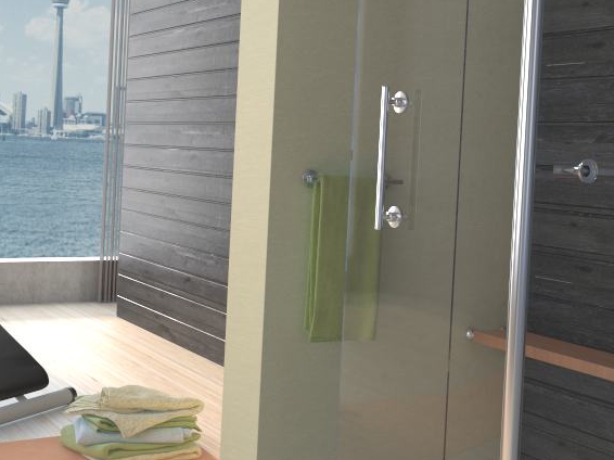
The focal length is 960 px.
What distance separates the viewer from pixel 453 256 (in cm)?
188

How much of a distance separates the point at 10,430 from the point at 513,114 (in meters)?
2.35

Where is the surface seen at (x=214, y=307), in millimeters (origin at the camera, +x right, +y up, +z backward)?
(-444, -369, -4616)

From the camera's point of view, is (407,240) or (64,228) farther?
(64,228)

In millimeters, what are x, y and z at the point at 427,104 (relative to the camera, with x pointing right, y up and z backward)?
(244, 253, -1937)

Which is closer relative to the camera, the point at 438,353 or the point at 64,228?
the point at 438,353

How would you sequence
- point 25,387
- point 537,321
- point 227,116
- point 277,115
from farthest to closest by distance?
point 227,116 > point 25,387 > point 277,115 > point 537,321

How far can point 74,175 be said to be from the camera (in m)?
34.5

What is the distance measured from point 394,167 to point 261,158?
517 millimetres

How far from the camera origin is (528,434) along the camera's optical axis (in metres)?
1.78

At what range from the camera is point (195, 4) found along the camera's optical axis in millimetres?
4788

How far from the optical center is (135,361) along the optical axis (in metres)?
4.53

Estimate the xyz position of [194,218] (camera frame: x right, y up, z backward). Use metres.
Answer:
(-0.56, 0.06, -4.79)

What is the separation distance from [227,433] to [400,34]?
1200mm

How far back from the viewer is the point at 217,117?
15.0 ft

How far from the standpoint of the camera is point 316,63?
8.06 feet

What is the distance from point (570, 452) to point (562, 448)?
23 mm

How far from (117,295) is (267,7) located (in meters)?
3.52

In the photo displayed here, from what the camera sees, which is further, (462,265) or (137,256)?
(137,256)

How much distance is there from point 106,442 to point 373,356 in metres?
1.30

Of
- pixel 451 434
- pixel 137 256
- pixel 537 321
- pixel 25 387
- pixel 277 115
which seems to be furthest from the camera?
pixel 137 256

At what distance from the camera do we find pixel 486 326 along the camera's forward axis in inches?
71.0

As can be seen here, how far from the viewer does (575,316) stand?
5.96 ft
